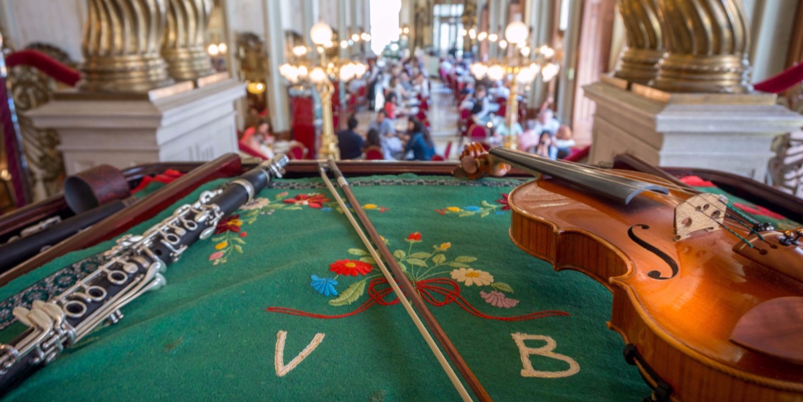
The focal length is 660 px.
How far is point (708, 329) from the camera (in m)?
0.325
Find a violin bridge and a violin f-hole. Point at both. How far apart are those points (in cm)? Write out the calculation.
Violin bridge: at (699, 214), depth ≈ 42.5 cm
Violin f-hole: at (654, 252), depth ≈ 41.3 cm
Difference across the image ≈ 4.1 cm
Depth difference = 42.5 − 41.3 = 1.2 cm
Distance = √(difference across the image² + depth difference²) = √(4.1² + 1.2²) = 4.3 cm
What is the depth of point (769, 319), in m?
0.314
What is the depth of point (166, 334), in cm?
42.8
